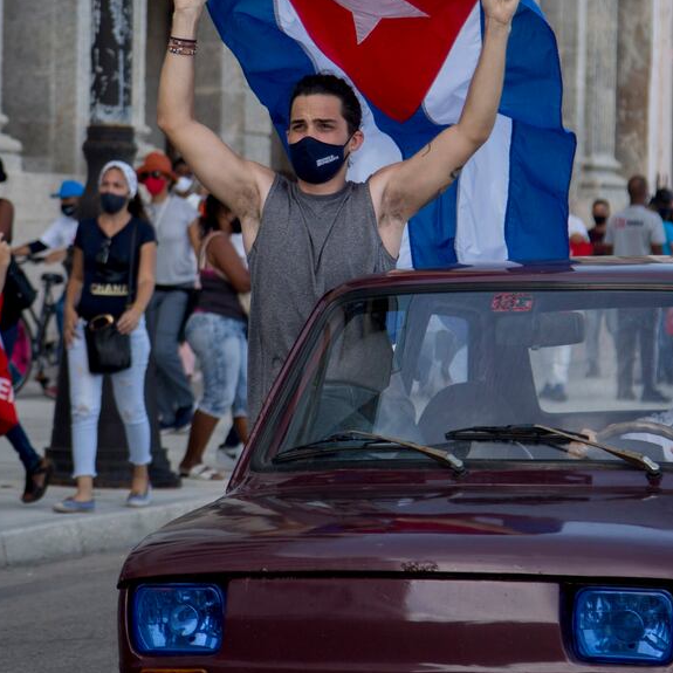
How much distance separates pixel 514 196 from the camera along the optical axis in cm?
849

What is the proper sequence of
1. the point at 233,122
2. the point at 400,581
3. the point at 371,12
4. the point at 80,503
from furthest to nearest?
the point at 233,122 > the point at 80,503 > the point at 371,12 > the point at 400,581

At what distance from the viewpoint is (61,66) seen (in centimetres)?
2311

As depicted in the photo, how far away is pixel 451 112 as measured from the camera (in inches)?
333

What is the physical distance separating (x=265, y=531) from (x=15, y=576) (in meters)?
7.17

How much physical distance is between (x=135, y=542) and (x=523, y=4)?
606 cm

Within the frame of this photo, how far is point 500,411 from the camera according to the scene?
19.9 feet

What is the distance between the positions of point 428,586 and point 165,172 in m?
15.0

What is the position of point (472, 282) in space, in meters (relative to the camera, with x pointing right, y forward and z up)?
(0.34, 6.33, 0.13)

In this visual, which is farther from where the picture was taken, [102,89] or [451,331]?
[102,89]

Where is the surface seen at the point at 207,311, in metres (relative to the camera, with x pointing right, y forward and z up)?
(-0.82, 16.15, 0.16)

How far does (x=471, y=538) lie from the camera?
5.14 metres

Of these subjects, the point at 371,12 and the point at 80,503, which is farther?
the point at 80,503

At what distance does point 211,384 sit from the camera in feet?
52.1

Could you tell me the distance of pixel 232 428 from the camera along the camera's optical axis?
1719cm

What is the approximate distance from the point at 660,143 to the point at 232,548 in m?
31.1

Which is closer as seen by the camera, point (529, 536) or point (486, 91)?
point (529, 536)

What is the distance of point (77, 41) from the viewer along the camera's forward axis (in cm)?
2305

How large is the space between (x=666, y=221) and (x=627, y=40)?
8.08 m

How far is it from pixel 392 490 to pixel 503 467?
0.30m

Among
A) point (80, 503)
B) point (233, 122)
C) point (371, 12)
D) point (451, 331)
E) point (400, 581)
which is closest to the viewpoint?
point (400, 581)

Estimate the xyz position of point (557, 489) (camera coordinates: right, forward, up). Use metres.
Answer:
(0.48, 5.56, -0.33)

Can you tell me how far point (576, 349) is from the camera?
6180 mm
